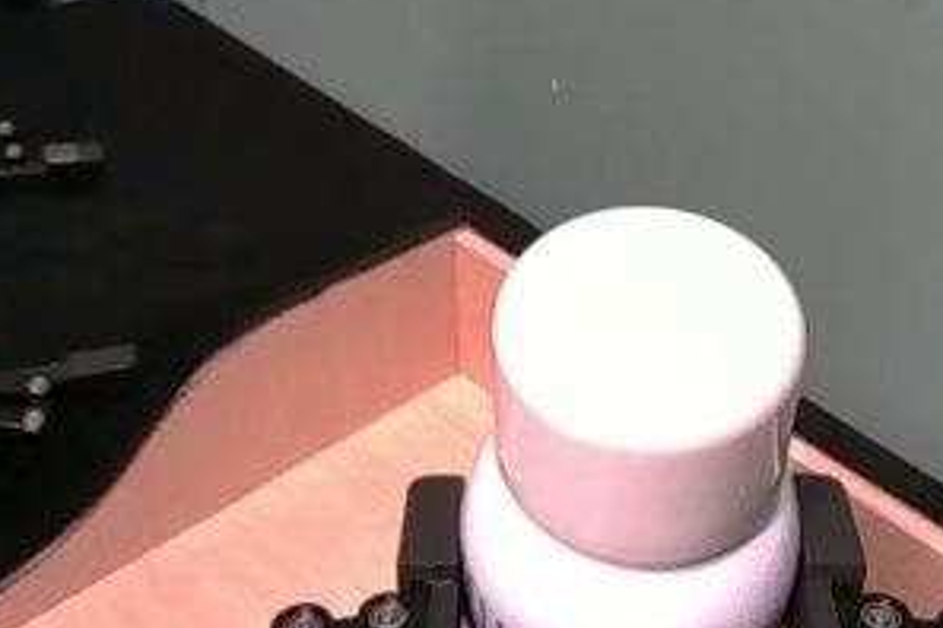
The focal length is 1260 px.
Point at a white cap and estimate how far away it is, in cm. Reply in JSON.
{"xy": [649, 337], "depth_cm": 13.0}
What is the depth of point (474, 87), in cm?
63.3
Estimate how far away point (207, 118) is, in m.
0.711
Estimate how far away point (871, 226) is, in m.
0.470
